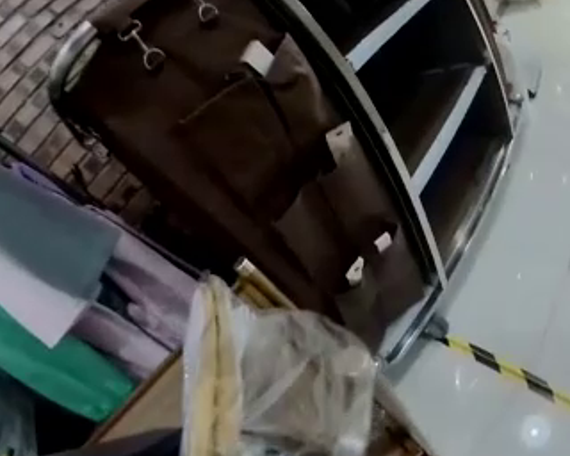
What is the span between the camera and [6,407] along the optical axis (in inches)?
14.58

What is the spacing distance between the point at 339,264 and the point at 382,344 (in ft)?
1.135

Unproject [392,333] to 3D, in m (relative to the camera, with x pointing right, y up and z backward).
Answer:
(0.312, -0.280, -0.713)

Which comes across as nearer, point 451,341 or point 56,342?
point 56,342

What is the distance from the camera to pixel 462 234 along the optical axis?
32.41 inches

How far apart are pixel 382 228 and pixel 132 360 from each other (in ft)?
1.910

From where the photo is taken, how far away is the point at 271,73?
343 millimetres

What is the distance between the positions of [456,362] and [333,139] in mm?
757

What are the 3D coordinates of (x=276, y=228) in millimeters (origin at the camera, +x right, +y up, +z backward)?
(-12, -1, -421)

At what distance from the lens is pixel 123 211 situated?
72.0 centimetres

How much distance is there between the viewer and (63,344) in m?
0.289

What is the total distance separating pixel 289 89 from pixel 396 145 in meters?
0.510

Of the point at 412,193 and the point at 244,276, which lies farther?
the point at 412,193

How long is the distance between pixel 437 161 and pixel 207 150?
23.36 inches

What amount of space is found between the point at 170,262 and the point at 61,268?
0.665 feet

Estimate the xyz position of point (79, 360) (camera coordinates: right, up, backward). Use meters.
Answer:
(-0.320, -0.197, -0.306)

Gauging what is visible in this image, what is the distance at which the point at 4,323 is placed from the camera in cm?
24.4

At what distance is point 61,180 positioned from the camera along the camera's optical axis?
0.445 m

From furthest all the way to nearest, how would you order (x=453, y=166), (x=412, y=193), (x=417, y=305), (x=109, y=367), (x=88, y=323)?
(x=453, y=166)
(x=417, y=305)
(x=412, y=193)
(x=88, y=323)
(x=109, y=367)

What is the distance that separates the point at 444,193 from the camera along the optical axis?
0.934m

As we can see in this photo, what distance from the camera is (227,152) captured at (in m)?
0.356

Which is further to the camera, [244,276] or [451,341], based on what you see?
[451,341]

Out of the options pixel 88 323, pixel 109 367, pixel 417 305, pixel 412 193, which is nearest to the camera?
pixel 109 367
